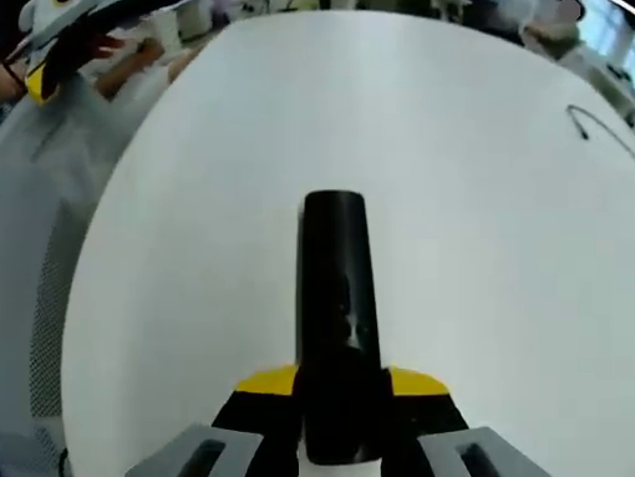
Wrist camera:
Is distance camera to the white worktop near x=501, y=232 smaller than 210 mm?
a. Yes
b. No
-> a
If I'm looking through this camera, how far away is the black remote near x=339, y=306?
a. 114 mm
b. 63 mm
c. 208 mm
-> a
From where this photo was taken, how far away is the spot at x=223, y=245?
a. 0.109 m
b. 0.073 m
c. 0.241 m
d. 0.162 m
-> d
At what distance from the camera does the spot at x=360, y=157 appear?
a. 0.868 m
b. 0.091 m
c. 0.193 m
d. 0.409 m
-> c
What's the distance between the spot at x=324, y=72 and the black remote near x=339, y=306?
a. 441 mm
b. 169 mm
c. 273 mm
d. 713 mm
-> c
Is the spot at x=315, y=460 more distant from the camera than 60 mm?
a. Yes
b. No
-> a
